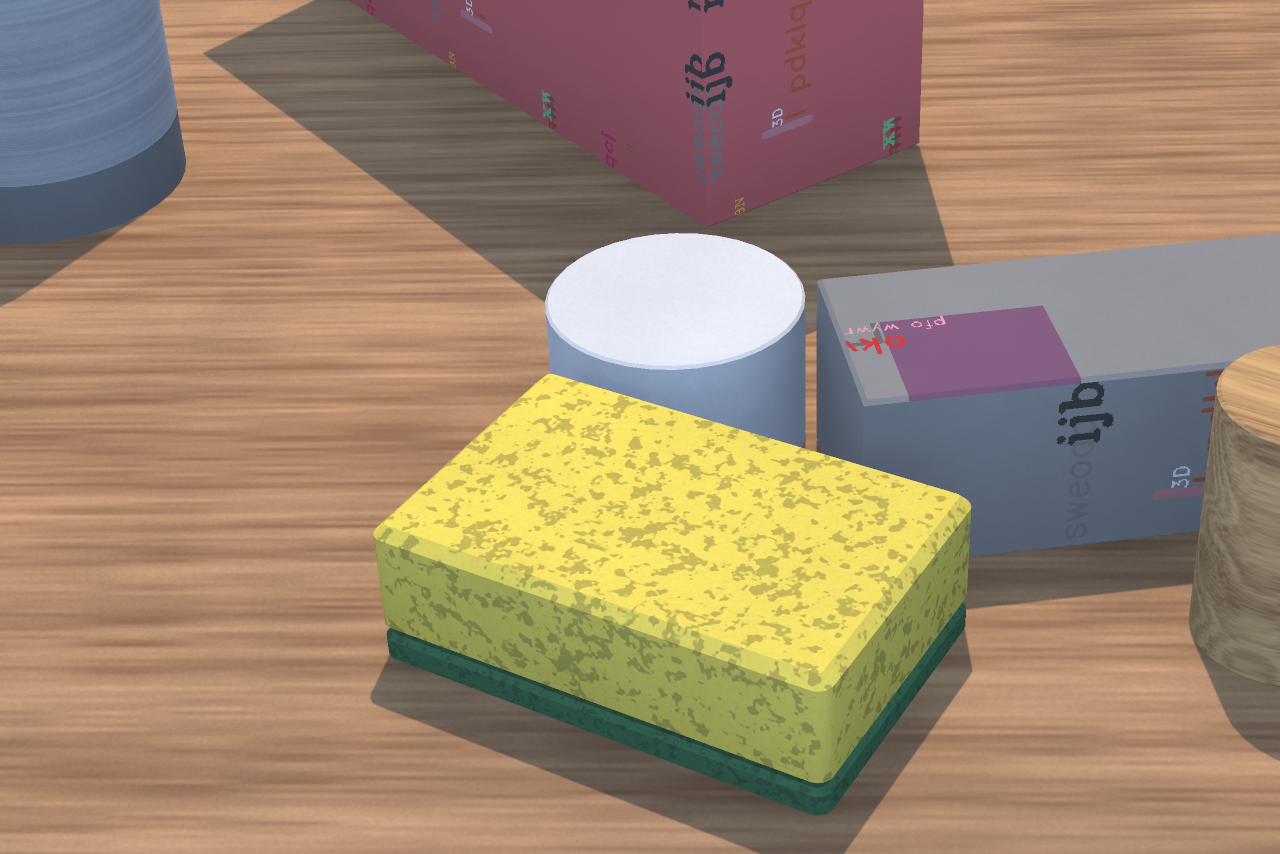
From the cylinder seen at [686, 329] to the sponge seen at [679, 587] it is 73 mm.
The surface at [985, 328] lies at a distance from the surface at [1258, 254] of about 59 mm.
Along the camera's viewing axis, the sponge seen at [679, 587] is 371 mm out.
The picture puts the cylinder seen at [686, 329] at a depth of 430 mm.
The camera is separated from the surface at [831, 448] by 437 mm.
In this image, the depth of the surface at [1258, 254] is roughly 434 mm.
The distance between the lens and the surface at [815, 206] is 532 mm.
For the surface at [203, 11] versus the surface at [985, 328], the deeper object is the surface at [203, 11].
